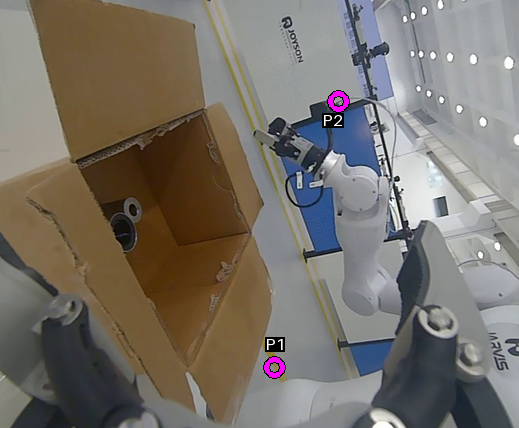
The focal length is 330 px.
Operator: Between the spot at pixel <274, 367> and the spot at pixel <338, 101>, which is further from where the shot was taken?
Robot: spot at pixel <338, 101>
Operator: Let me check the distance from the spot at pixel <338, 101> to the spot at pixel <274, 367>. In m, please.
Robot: 2.33
